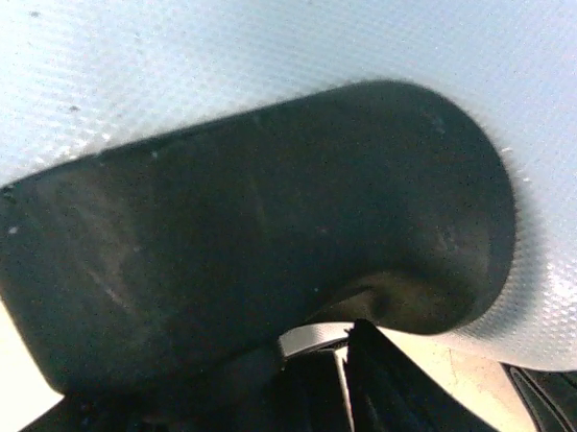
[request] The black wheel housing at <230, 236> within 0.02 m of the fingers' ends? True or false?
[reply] false
